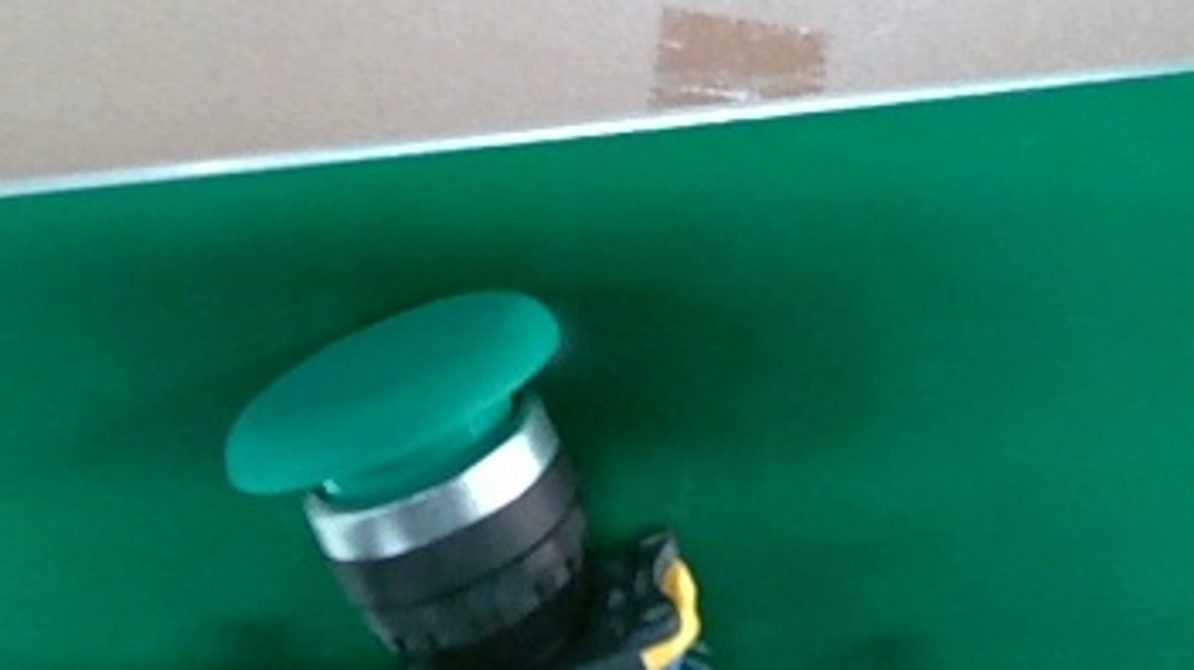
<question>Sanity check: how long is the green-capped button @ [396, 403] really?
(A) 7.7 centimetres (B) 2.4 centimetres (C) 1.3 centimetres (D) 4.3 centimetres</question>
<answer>D</answer>
